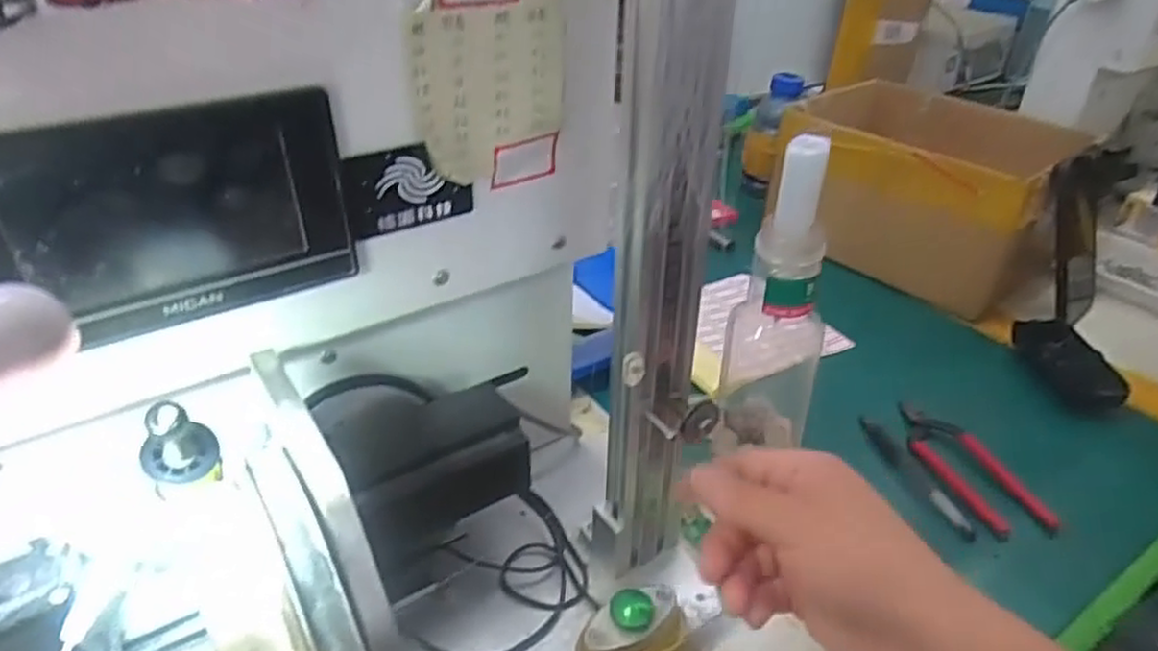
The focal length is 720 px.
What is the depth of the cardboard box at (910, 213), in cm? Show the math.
Edge pixels: (780, 127), (1053, 232)
Real span parallel to the image plane ≈ 31.9 cm
Apparent span = √((1053 - 780)² + (232 - 127)²) = 292 px
Depth = focal length · real span / apparent span = 720 · 31.9 / 292 = 78.7 cm
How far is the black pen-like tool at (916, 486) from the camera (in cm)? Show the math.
Edge pixels: (858, 418), (973, 541)
Real span parallel to the image plane ≈ 12.4 cm
Apparent span = √((973 - 858)² + (541 - 418)²) = 168 px
Depth = focal length · real span / apparent span = 720 · 12.4 / 168 = 53.1 cm
